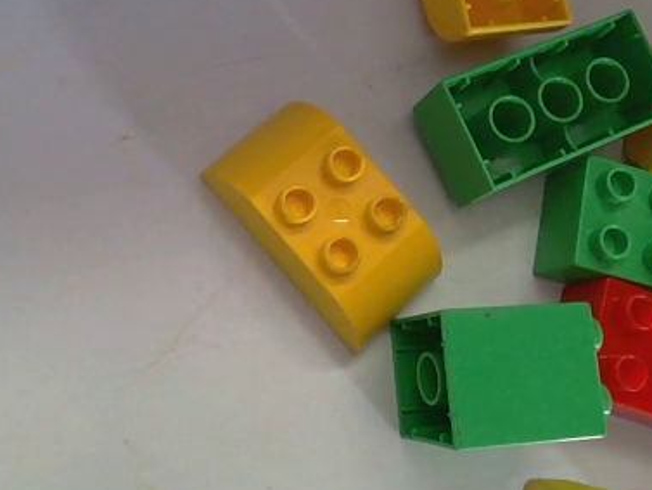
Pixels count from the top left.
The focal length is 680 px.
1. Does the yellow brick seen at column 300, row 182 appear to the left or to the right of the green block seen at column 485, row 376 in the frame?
left
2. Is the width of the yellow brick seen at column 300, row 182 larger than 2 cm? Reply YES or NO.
YES
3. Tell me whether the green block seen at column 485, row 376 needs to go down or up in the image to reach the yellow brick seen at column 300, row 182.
up
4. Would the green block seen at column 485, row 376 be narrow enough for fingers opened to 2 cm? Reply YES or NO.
NO
